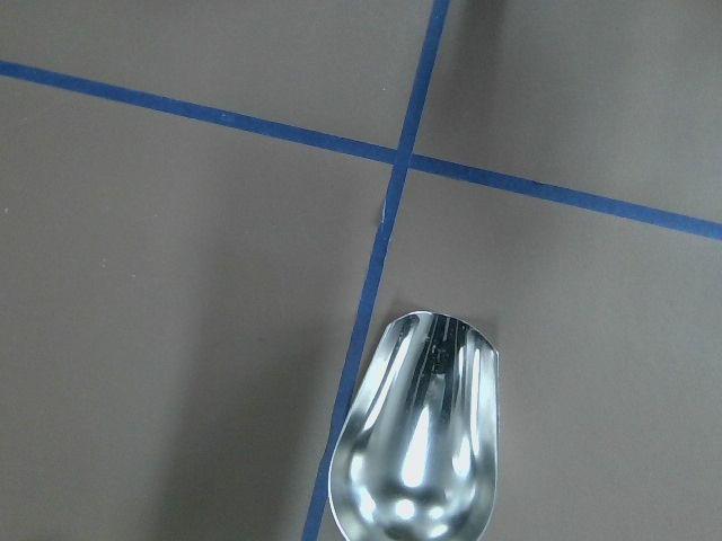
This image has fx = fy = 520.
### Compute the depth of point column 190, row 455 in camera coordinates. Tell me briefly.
Looks like 35.0 cm.

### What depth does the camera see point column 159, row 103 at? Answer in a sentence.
Point column 159, row 103 sits about 35.0 cm away.

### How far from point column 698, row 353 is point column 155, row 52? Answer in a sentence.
My estimate is 40.5 cm.

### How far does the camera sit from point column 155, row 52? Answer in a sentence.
Its depth is about 35.0 cm.

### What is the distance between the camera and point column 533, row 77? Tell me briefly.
Estimated at 33.5 cm.

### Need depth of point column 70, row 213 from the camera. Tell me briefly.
Roughly 35.4 cm.

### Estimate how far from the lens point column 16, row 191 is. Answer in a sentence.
The depth is 35.7 cm.

